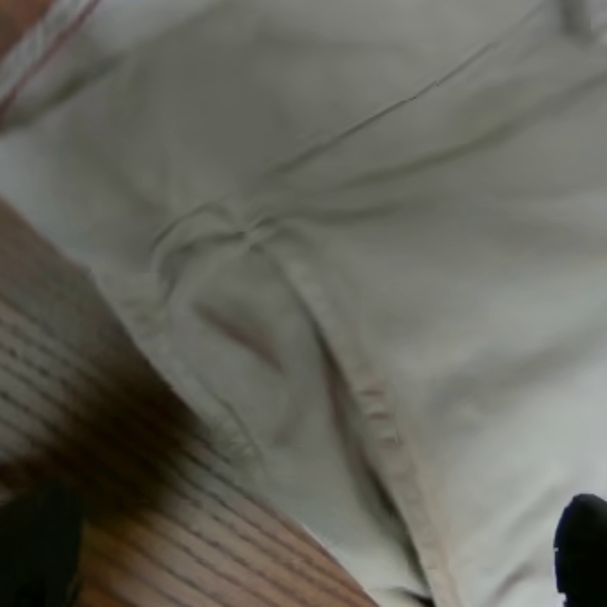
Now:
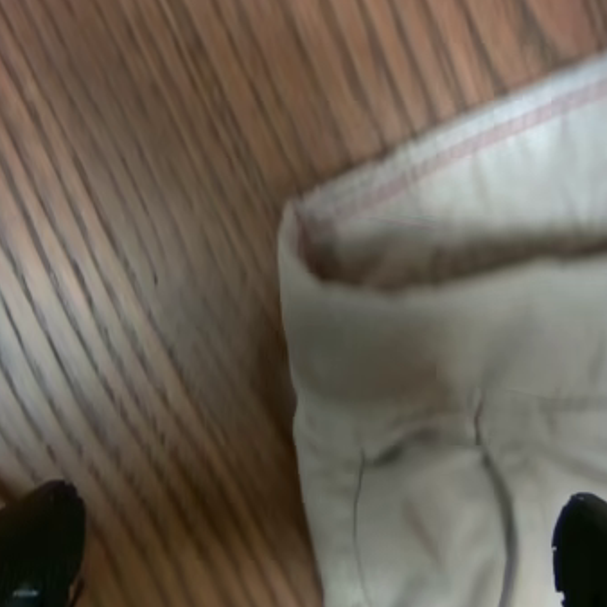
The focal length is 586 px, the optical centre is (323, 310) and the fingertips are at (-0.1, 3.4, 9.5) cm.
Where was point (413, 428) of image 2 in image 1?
[169, 243]
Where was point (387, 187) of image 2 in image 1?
[59, 40]
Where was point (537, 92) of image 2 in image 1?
out of view
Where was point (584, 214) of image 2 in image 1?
out of view
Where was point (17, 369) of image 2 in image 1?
out of view
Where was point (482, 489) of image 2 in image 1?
[265, 270]
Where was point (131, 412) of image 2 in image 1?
out of view
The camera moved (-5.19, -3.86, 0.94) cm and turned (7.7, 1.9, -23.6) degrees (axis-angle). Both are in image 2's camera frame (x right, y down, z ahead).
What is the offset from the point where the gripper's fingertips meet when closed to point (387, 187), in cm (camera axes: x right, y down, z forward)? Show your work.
Match in image 1: (59, 40)
Lens distortion: small
With the camera's turn undone = (59, 40) rotated by (-7.7, -1.9, 23.6) degrees = (162, 45)
Shift in x = 162 - 387 = -225 px
Pixels from centre = 162 - 323 = -161 px
Depth = (focal length * move right - pixels from centre * move ahead) / shift = (586 * (-5.19) - (-161) * 0.94) / (-225) = (-3041.34 - (-151.34)) / (-225) = -2890 / (-225) = 12.8 cm
Right of the camera = (x - centre x) * depth / focal length = (387 - 323) * 12.8 / 586 = 1.4 cm
Down from the camera = (y - centre y) * depth / focal length = (187 - 310) * 12.8 / 586 = -2.7 cm
From the fingertips = (right, down, depth) - fingertips = (1.4, -2.7, 12.8) - (-0.1, 3.4, 9.5) = (1.5, -6.1, 3.3) cm
If I closed now, would that point be between the fingertips? no
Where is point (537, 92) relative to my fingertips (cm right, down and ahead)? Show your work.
Match in image 1: out of view, so can't triangulate
Depth by eye: about 13.3 cm
Right of the camera = (x - centre x) * depth / focal length = (537 - 323) * 13.3 / 586 = 4.9 cm
Down from the camera = (y - centre y) * depth / focal length = (92 - 310) * 13.3 / 586 = -4.9 cm
From the fingertips = (right, down, depth) - fingertips = (4.9, -4.9, 13.3) - (-0.1, 3.4, 9.5) = (5.0, -8.3, 3.8) cm
If I closed now, would that point be between the fingertips? no
